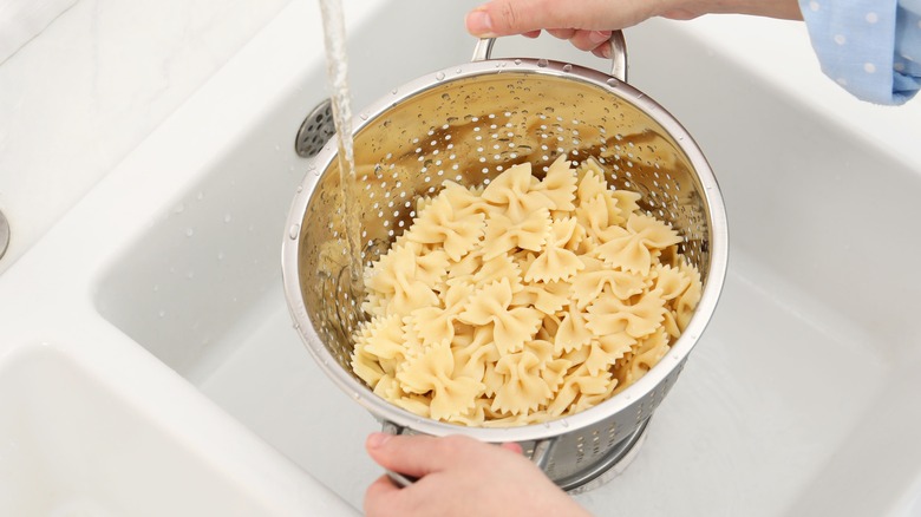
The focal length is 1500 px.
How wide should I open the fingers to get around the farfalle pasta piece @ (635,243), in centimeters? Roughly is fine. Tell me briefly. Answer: Roughly 3 cm.
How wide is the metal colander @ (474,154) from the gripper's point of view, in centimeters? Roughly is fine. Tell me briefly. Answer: Something like 24 cm.
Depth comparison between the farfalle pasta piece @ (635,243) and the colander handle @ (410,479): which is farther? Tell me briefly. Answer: The more distant is the farfalle pasta piece.
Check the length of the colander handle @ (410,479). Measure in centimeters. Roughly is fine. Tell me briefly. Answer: About 8 cm.
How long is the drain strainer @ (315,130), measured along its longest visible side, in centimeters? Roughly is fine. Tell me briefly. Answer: 4 cm end to end.
